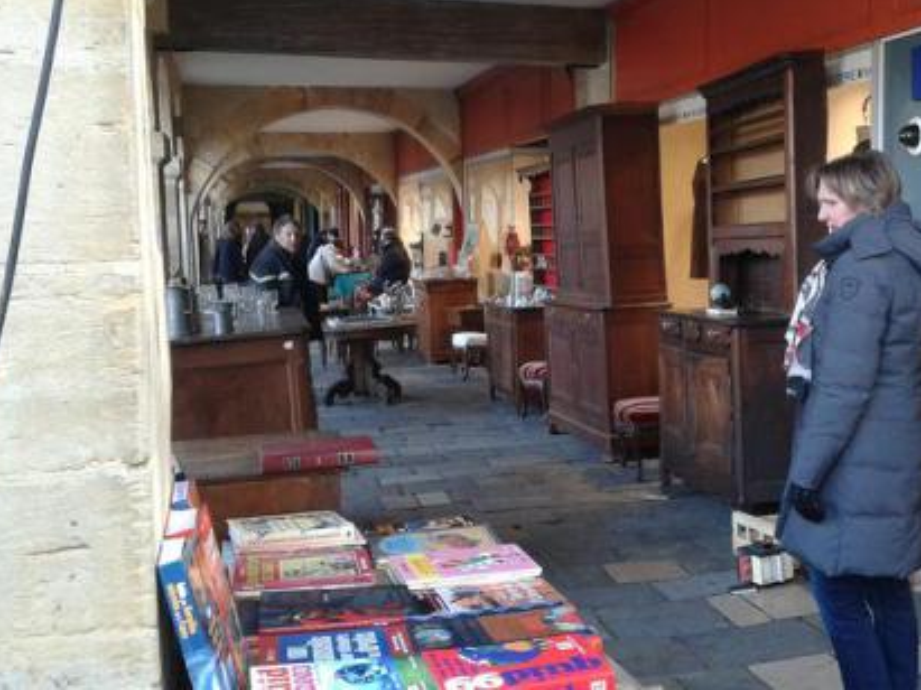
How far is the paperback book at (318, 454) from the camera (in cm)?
326.8
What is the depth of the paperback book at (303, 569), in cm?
222.7
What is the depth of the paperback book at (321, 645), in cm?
174.0
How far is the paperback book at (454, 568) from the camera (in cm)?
225.8
